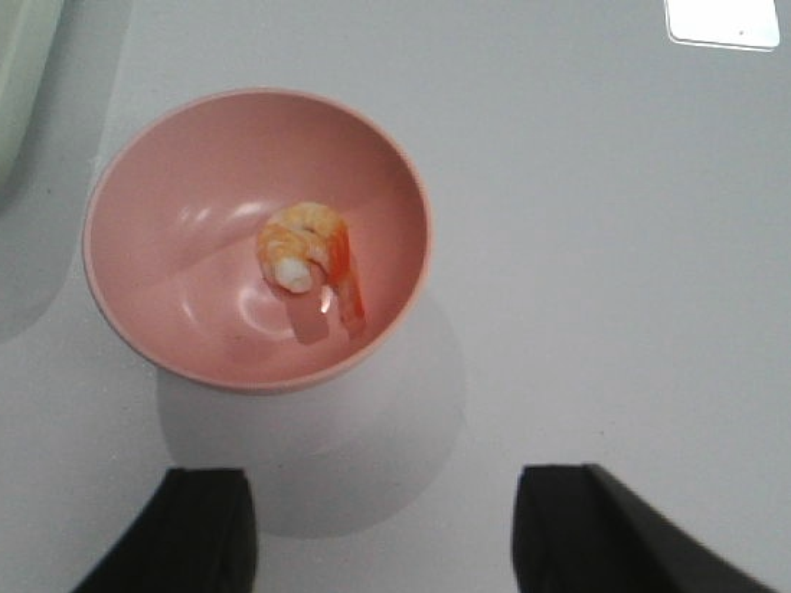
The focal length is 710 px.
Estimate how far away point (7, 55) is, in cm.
30.3
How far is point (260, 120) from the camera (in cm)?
30.8
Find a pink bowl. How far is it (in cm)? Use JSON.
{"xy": [182, 202], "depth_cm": 31.3}
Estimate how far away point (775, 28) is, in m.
0.410
